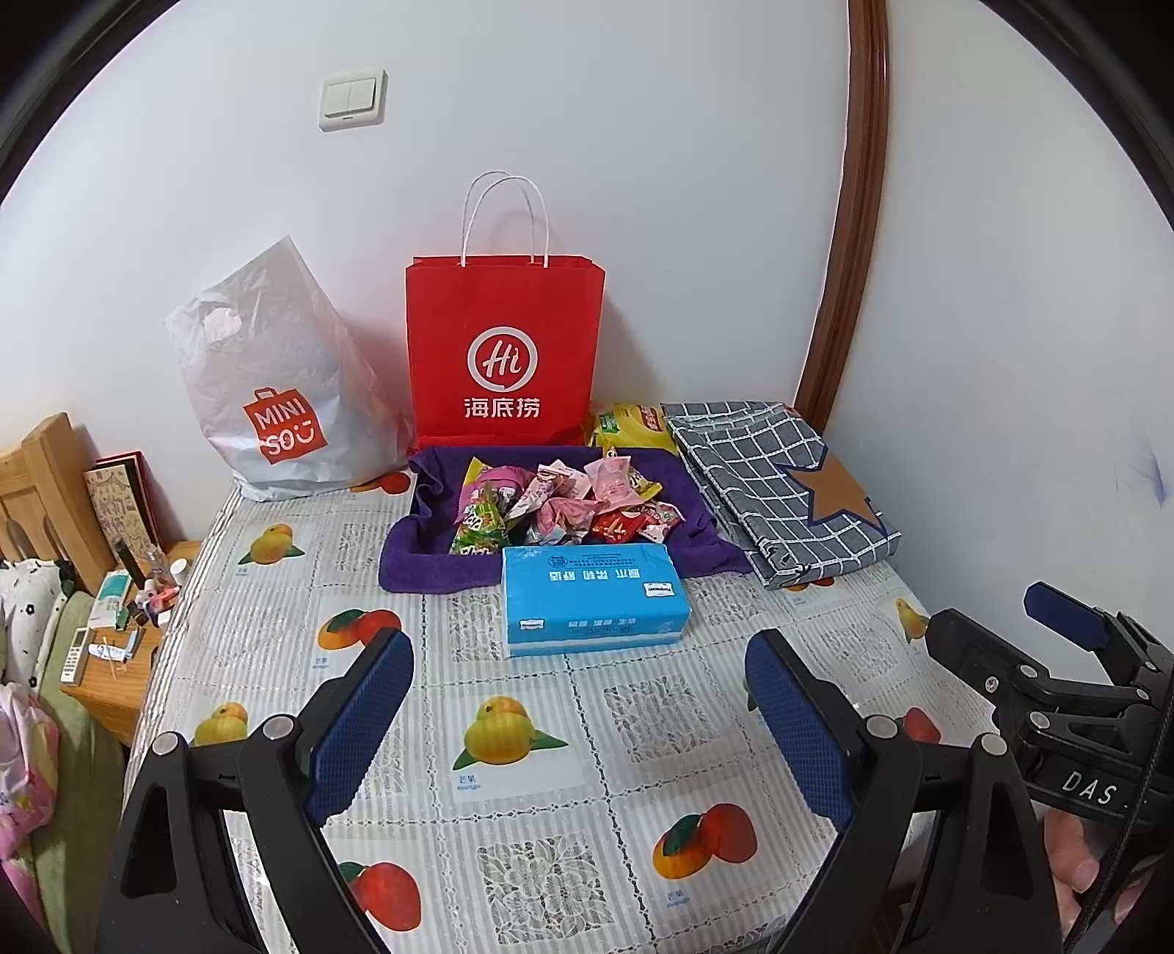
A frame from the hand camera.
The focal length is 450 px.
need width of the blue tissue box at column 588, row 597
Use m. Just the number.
0.093
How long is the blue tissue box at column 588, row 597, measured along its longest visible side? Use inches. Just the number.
6.0
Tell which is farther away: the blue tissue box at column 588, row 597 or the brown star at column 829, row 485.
brown star
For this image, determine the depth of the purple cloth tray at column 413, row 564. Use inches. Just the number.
16.0
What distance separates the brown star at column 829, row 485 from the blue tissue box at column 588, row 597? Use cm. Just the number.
44.3
